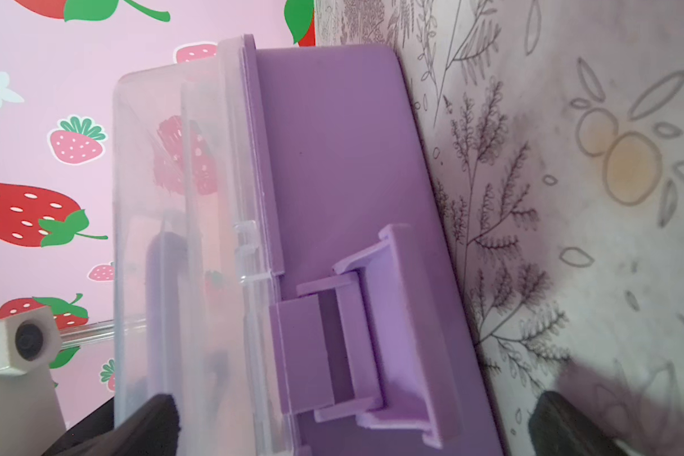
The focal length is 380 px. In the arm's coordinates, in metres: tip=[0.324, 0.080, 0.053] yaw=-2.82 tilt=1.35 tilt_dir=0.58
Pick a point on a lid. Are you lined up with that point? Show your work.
Lid: at (199, 259)
Spot straight below the gripper: (423, 397)
Offset right in the image ≈ -0.065 m
Offset up in the image ≈ -0.006 m (measured in the arm's xy plane; from this camera angle, the point appears above the landing spot)
Image right, in the arm's axes = (cos(yaw), sin(yaw)) = (cos(-2.82), sin(-2.82)) = (-0.949, -0.316)
Image up, in the arm's axes = (-sin(yaw), cos(yaw)) = (0.316, -0.949)
Move = offset right · image right + offset up · image up = -0.065 · (-0.949, -0.316) + (-0.006) · (0.316, -0.949) = (0.060, 0.026) m
New position = tip + move = (0.324, 0.080) + (0.060, 0.026) = (0.384, 0.106) m
Length of the move = √(0.060² + 0.026²) = 0.065 m
Lined up (within 0.02 m)? 0.065 ≥ 0.02, so no
